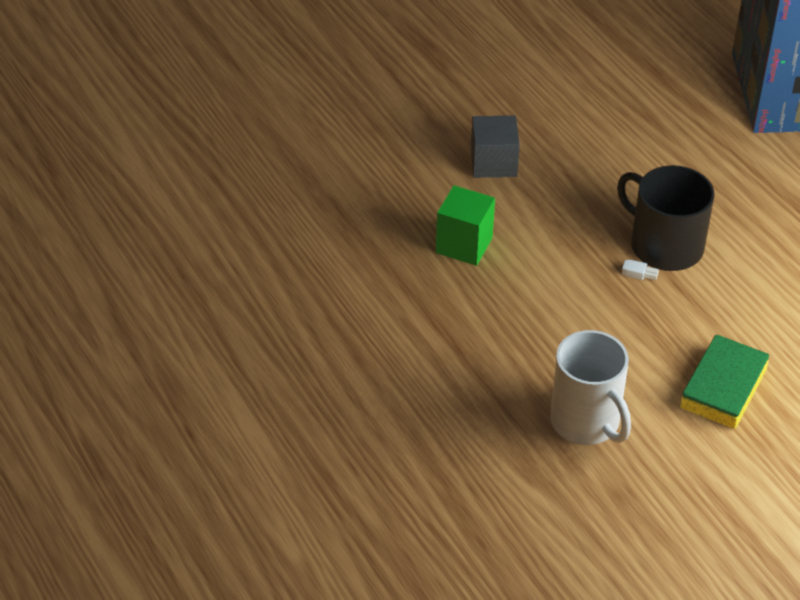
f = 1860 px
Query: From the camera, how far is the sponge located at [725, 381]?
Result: roughly 2.04 meters
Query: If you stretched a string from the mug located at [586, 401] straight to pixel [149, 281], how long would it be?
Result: roughly 0.55 meters
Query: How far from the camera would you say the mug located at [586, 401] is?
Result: roughly 1.96 meters
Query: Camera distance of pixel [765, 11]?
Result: roughly 2.27 meters
